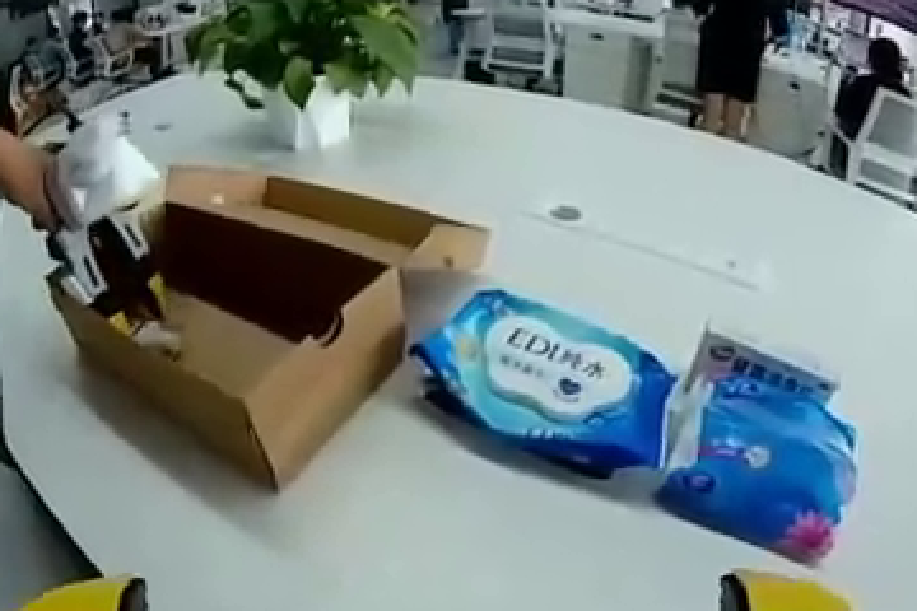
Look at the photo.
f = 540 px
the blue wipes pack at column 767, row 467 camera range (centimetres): 27.7
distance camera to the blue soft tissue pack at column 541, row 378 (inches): 14.4
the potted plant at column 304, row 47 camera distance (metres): 0.682
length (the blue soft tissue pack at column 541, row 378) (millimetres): 172
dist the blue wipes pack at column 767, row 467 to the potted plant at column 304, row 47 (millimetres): 765
